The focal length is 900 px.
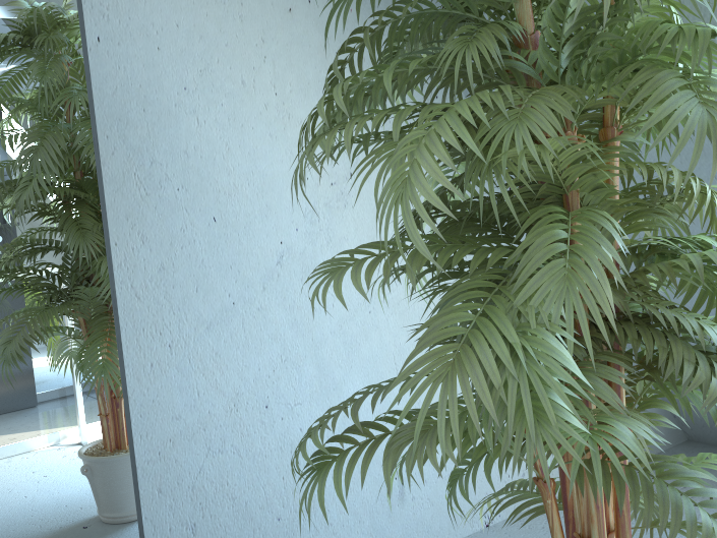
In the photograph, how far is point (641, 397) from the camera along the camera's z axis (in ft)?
4.97

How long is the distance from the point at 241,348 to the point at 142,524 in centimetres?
49

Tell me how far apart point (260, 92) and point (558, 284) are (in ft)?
4.45

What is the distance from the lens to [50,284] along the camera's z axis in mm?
2057

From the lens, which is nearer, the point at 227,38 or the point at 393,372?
the point at 227,38

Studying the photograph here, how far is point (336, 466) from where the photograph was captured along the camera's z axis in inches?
56.8

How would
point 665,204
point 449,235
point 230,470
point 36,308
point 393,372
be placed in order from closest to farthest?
1. point 449,235
2. point 665,204
3. point 36,308
4. point 230,470
5. point 393,372

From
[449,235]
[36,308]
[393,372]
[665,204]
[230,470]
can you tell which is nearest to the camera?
[449,235]

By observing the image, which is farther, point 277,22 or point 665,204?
point 277,22

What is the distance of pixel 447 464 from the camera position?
2.82 m

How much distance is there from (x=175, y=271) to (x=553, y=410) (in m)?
1.30

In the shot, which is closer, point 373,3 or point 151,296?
point 373,3

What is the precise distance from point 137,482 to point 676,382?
129 cm

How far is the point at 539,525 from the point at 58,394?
5.24ft

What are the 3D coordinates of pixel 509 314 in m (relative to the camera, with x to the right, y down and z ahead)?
(0.20, 0.06, 1.23)

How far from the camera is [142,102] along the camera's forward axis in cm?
217

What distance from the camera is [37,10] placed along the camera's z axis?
202 centimetres

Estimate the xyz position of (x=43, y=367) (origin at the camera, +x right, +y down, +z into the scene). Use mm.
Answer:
(-726, 228, 2053)

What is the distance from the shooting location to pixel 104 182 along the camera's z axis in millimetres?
2112

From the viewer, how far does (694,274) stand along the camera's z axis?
4.86 feet

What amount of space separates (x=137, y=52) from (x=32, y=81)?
272mm

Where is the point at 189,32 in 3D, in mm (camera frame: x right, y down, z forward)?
(-427, -600, 2239)

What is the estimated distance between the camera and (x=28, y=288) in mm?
2026
